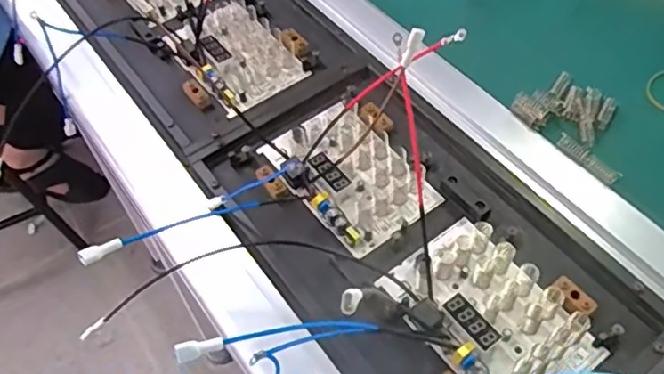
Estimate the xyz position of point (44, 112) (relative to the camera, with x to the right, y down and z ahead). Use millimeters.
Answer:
(-532, -139, 1144)

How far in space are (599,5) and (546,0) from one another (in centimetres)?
4.7

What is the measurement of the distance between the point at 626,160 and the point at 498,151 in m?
0.098

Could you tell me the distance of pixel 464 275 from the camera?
45.1 cm

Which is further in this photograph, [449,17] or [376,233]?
[449,17]

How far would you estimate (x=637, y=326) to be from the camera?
418mm

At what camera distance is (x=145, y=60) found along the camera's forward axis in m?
0.563

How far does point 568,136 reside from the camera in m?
0.508

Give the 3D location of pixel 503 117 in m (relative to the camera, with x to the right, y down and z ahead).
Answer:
(0.145, -0.059, 0.526)

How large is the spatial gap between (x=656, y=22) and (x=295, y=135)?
335 millimetres

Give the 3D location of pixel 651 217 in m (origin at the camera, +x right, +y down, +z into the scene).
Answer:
(0.247, 0.023, 0.482)

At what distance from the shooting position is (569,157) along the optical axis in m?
0.505

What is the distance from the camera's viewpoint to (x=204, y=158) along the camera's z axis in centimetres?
52.1

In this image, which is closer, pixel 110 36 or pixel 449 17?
pixel 110 36

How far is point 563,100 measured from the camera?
517 millimetres

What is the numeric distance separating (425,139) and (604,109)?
0.148 m

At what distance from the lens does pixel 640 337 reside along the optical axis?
0.413 meters

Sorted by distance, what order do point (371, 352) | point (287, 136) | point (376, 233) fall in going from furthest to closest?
point (287, 136) → point (376, 233) → point (371, 352)

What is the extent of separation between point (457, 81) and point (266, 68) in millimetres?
180

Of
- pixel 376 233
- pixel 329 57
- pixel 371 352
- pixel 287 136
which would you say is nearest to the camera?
pixel 371 352

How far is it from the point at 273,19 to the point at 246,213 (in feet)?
0.727

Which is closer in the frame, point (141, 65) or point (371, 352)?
point (371, 352)

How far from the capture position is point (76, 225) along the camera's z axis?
132.7 cm
